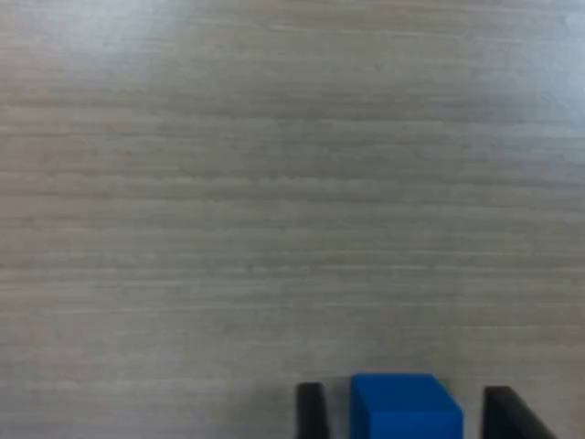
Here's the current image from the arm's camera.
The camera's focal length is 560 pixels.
The z-distance from the camera to the small dark blue cube near (404, 412) is 5.8 inches.
In camera coordinates, the spot at pixel (16, 99) has a depth of 6.0 inches.
The distance from the camera to the spot at pixel (401, 96) is 6.2 inches.
The depth of the spot at pixel (245, 77) is 6.1 inches.
In camera coordinates, the spot at pixel (122, 353) has a depth of 6.5 inches.
The spot at pixel (163, 250) is at a depth of 6.3 inches.
